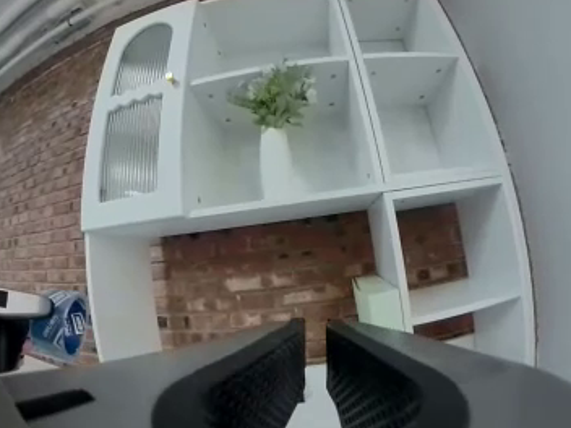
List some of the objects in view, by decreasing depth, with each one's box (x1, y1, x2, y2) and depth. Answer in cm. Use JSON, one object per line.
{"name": "white vase", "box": [260, 128, 294, 199], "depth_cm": 55.5}
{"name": "green plant", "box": [227, 62, 316, 128], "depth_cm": 50.9}

